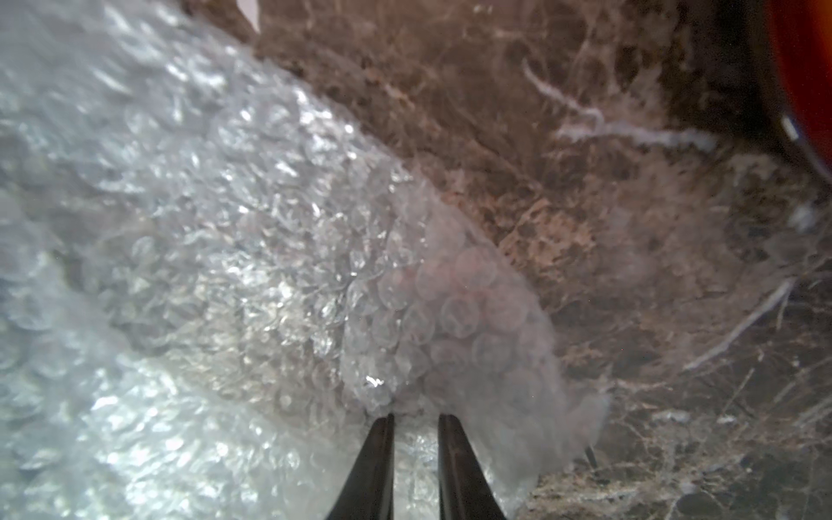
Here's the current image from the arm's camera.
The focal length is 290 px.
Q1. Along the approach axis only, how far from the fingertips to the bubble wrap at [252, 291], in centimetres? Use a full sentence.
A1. The gripper's remaining advance to be level with the bubble wrap at [252, 291] is 1.1cm.

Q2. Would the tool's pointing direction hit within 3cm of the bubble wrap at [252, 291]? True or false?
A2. false

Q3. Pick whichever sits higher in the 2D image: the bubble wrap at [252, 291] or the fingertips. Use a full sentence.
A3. In the 2D image, the bubble wrap at [252, 291] appears higher than the fingertips.

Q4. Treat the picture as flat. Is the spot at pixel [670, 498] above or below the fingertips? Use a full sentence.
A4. In the picture, the spot at pixel [670, 498] is below the fingertips.

